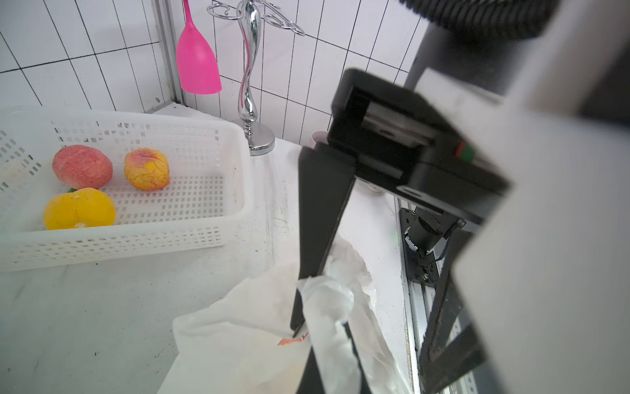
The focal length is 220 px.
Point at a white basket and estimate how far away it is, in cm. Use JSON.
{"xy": [191, 235], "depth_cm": 32.1}
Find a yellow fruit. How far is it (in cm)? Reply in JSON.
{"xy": [80, 208], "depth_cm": 30.4}
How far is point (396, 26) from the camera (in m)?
0.52
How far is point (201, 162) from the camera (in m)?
0.48
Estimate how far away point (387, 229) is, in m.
0.52
